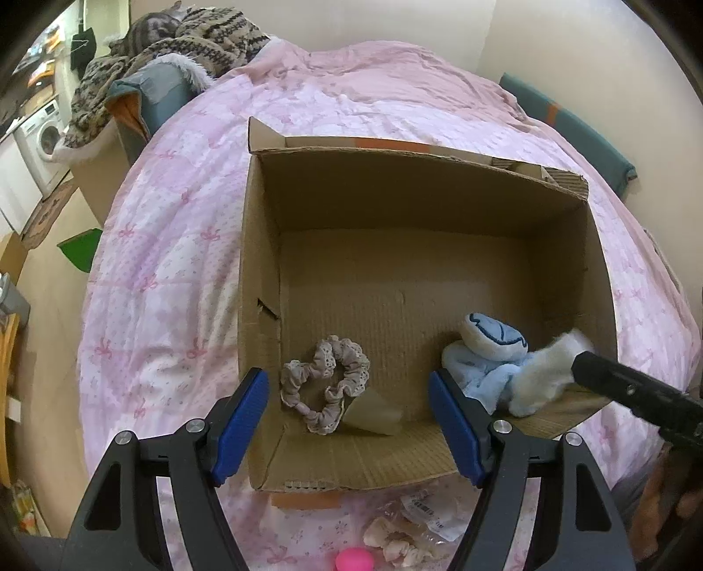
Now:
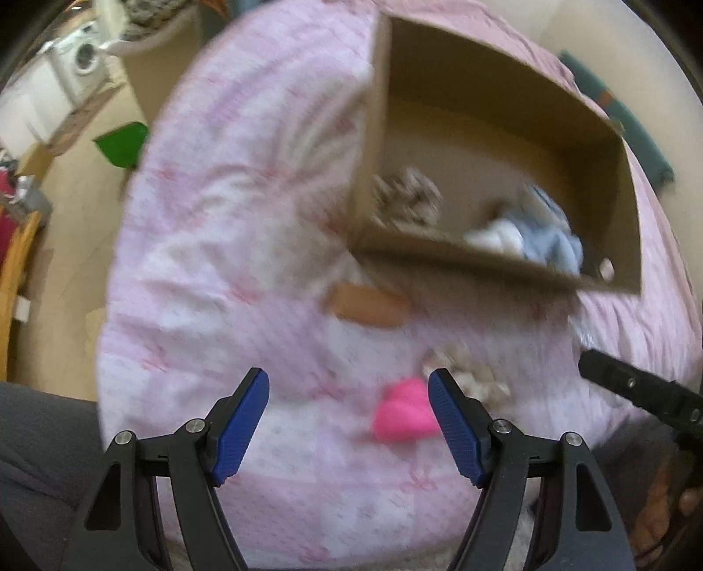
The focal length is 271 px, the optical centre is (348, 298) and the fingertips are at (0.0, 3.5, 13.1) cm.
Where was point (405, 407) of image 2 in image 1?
out of view
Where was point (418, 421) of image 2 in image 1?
out of view
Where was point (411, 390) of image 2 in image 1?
[356, 558]
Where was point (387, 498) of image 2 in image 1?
out of view
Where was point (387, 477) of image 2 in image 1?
out of view
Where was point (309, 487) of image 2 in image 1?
out of view
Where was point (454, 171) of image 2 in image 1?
[385, 311]
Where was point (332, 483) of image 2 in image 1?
out of view
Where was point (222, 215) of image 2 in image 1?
[157, 410]
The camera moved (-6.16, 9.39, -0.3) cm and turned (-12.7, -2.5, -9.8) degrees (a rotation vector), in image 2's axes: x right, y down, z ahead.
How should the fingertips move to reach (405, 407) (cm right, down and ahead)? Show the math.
Match in image 1: out of view, so can't triangulate
Depth by eye ~ 14.1 cm
Right of the camera ~ 3.2 cm
Down from the camera ~ 6.1 cm
From the fingertips = (right, down, depth) - fingertips = (3.2, 6.1, 14.1) - (0.0, 3.5, 13.1) = (3.2, 2.6, 1.0) cm
Would closing now pinch that exact spot? no
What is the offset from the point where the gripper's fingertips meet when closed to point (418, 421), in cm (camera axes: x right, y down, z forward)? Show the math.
Match in image 1: out of view, so can't triangulate
Depth by eye ~ 13.7 cm
Right of the camera ~ 3.9 cm
Down from the camera ~ 6.9 cm
From the fingertips = (right, down, depth) - fingertips = (3.9, 6.9, 13.7) - (0.0, 3.5, 13.1) = (3.9, 3.4, 0.6) cm
Would closing now pinch that exact spot? no
